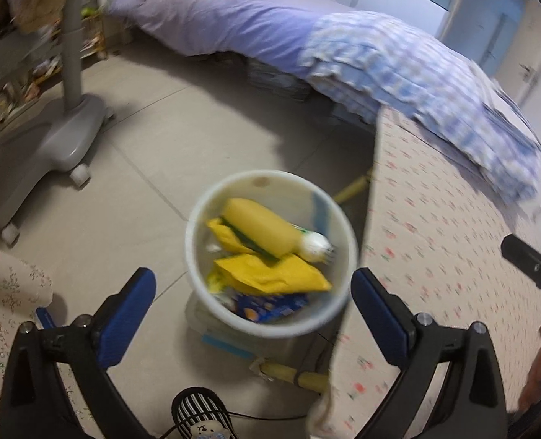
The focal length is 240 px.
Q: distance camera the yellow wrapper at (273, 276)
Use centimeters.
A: 23.2 cm
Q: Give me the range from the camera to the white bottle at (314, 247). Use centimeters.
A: 27.8 cm
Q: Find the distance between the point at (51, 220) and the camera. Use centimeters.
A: 45.2 cm
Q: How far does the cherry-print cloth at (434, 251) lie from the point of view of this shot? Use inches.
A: 10.7 in
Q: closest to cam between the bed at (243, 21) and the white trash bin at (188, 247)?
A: The white trash bin
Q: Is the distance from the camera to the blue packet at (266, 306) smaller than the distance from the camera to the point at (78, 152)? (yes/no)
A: Yes
